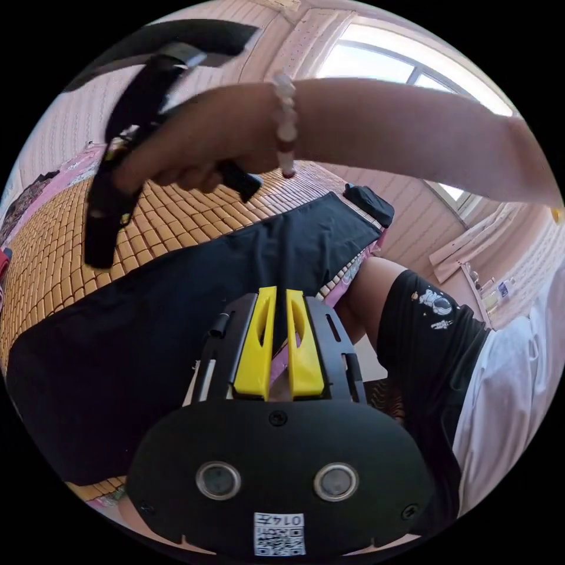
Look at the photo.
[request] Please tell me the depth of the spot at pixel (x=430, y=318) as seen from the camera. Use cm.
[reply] Seen from the camera, the spot at pixel (x=430, y=318) lies at a depth of 22.3 cm.
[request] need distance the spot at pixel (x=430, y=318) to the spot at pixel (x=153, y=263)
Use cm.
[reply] The vector from the spot at pixel (x=430, y=318) to the spot at pixel (x=153, y=263) has a length of 44.5 cm.
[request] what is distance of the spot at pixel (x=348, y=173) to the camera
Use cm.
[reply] The depth of the spot at pixel (x=348, y=173) is 124.4 cm.
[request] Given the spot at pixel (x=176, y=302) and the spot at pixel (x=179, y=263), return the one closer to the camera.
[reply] In this photo, of the spot at pixel (x=176, y=302) and the spot at pixel (x=179, y=263), the one closer to the camera is the spot at pixel (x=176, y=302).
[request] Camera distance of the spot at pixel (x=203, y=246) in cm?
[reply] Seen from the camera, the spot at pixel (x=203, y=246) lies at a depth of 22.5 cm.
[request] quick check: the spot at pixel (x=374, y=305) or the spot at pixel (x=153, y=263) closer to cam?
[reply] Of the two, the spot at pixel (x=374, y=305) and the spot at pixel (x=153, y=263), the one nearest the camera is the spot at pixel (x=153, y=263).
